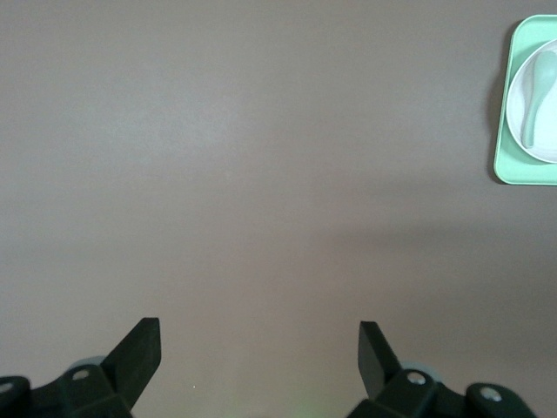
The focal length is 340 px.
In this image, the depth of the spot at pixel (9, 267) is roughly 636mm.
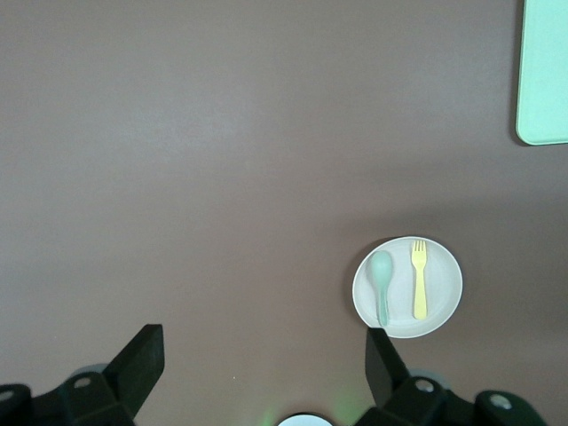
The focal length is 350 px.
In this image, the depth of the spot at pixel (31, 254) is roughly 653mm.
